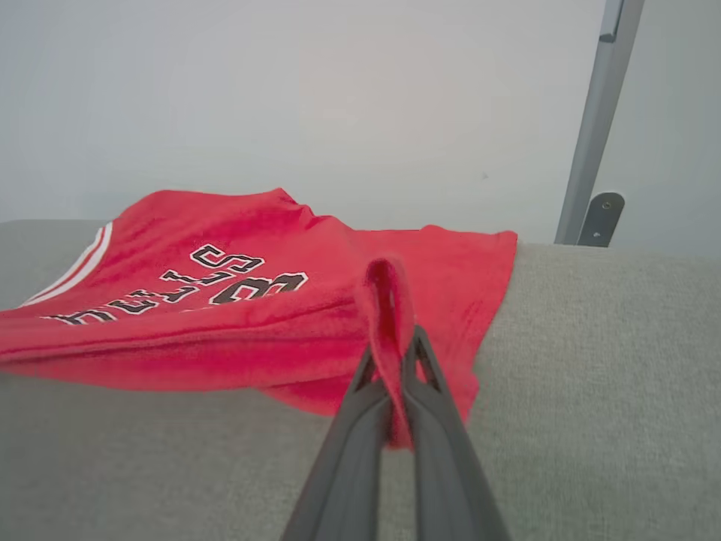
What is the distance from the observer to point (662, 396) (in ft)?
0.685

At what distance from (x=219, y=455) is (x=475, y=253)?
23.9 centimetres

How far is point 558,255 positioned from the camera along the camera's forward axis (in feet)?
0.987

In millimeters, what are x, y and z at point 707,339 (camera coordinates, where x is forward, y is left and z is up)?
(230, -236, -47)

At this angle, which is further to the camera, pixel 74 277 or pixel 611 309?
pixel 74 277

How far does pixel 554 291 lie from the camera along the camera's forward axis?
27.4 centimetres

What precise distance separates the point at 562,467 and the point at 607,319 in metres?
0.114

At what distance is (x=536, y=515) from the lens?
0.180m

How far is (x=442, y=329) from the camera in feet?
0.838

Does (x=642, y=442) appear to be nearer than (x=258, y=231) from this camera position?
Yes

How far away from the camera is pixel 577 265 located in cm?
29.0

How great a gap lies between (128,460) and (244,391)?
3.03 inches

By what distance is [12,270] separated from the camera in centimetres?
41.4

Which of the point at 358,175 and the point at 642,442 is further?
the point at 358,175

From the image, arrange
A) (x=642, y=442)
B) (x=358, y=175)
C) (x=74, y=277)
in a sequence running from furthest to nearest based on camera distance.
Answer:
(x=358, y=175), (x=74, y=277), (x=642, y=442)

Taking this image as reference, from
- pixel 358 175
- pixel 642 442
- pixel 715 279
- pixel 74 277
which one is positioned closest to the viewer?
pixel 642 442

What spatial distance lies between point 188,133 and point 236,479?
49.1 cm

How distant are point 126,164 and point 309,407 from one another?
56.5 centimetres

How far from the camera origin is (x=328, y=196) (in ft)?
1.898

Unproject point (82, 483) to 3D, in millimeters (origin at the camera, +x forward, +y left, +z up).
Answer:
(232, 167, -128)

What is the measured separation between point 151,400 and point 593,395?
28.7cm

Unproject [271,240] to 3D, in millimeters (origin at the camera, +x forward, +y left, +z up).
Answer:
(392, 91, 30)

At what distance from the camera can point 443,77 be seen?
42.5 centimetres
